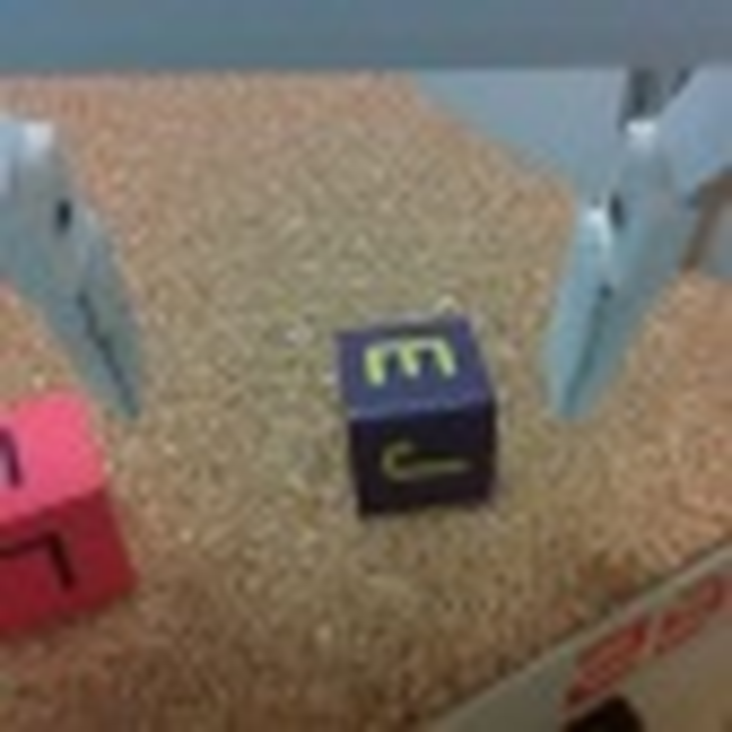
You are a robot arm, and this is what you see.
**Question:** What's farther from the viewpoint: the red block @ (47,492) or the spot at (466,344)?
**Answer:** The spot at (466,344)

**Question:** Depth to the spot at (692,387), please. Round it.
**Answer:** 27 cm

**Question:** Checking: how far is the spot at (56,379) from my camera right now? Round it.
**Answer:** 29 cm

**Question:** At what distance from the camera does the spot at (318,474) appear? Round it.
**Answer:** 25 cm

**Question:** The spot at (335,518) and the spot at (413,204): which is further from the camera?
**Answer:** The spot at (413,204)

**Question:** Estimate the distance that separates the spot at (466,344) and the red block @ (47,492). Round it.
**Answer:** 11 cm

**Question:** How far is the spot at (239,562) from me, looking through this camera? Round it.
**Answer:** 23 cm

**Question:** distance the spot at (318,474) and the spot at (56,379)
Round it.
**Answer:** 10 cm

